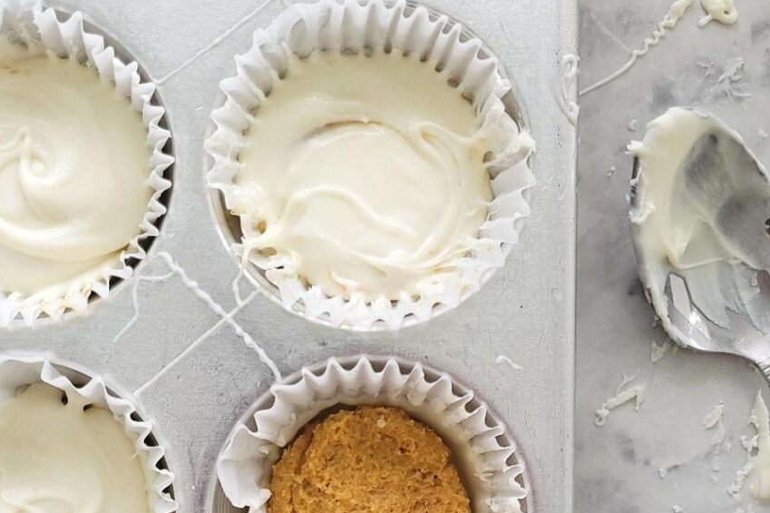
Seen from the camera, the muffin pan cavity at (404, 147) lies at a depth of 30.7 cm.
Seen from the camera, the swirled white chocolate at (364, 175) lies at a depth of 30.6 cm.
Seen from the camera, the spot at pixel (28, 26) lies at a depth of 30.4 cm.
Seen from the camera, the white paper liner at (370, 36) lies at a depth of 30.3 cm.
Seen from the camera, the spot at pixel (278, 223) lies at a depth of 30.2 cm.
